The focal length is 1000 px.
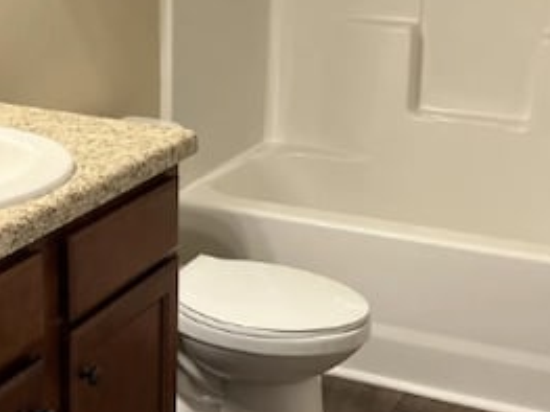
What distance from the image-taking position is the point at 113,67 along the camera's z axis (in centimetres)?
254

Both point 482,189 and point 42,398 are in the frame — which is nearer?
point 42,398

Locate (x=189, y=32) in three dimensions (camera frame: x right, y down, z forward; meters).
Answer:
(-0.25, -0.50, 2.87)

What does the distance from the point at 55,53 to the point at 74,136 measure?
2.28 ft

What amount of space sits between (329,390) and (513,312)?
540 millimetres

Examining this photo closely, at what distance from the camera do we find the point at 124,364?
167 cm

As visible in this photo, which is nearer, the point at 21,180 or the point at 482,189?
the point at 21,180

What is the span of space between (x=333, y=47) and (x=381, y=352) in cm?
117

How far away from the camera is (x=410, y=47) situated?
3355mm

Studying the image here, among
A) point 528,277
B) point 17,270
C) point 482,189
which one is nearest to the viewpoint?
point 17,270

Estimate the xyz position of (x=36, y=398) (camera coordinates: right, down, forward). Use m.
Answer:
(-0.34, 0.27, 1.42)

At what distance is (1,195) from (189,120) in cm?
167

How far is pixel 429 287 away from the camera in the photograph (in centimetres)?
269

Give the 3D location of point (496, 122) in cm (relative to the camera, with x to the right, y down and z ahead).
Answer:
(73, -28, 333)

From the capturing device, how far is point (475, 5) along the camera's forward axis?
326cm

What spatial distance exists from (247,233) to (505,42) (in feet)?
3.61

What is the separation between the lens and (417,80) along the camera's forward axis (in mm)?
3404

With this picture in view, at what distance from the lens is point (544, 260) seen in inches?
101

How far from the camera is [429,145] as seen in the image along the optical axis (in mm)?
3432

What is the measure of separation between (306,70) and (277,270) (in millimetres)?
1253

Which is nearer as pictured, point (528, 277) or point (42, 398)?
point (42, 398)

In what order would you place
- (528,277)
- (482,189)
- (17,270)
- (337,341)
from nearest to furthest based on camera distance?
(17,270), (337,341), (528,277), (482,189)

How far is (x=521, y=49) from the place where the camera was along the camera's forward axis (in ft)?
10.6
